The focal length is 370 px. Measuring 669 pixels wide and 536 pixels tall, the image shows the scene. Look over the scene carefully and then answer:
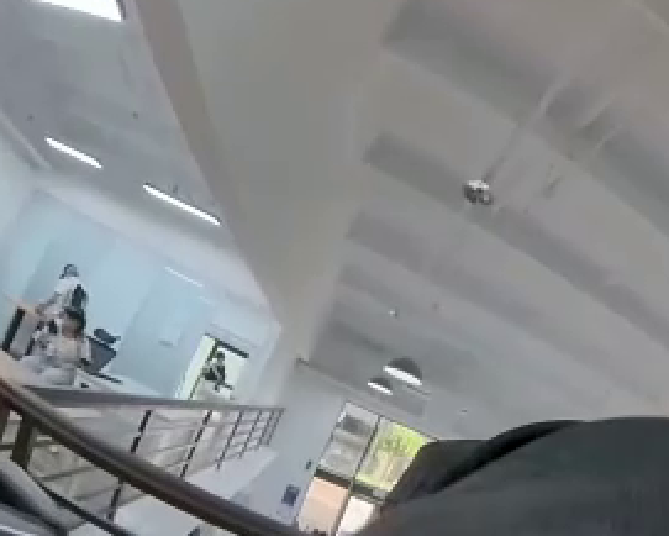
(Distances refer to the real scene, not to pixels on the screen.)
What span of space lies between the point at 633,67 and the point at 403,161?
7.059 feet

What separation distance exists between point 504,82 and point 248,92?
158.6cm

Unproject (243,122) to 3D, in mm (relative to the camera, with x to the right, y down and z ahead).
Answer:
(-420, -640, 1765)

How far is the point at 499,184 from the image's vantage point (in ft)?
9.804

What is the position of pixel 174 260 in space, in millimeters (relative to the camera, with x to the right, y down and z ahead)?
(-2503, -173, 6210)

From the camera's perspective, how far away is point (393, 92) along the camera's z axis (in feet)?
9.372

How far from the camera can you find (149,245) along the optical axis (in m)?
6.344

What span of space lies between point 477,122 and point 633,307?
8.423 feet

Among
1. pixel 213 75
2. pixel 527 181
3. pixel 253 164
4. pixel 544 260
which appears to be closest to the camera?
pixel 213 75

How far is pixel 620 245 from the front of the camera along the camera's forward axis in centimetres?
259.3

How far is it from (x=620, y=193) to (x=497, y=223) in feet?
4.540

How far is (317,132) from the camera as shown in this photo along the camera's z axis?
8.577ft

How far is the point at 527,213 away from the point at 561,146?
95.9 cm

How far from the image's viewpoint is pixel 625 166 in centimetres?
205.0

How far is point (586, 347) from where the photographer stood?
4372mm

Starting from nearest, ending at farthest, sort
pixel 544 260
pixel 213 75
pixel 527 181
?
pixel 213 75 < pixel 527 181 < pixel 544 260

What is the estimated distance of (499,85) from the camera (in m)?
2.253

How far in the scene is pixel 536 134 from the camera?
2232mm

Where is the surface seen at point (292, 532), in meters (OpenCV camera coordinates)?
(-0.190, 0.800, 1.037)

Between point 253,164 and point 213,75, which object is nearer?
point 213,75

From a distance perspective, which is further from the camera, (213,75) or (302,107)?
(302,107)

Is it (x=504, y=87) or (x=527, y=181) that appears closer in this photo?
(x=504, y=87)

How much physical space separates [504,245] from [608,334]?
6.438 ft
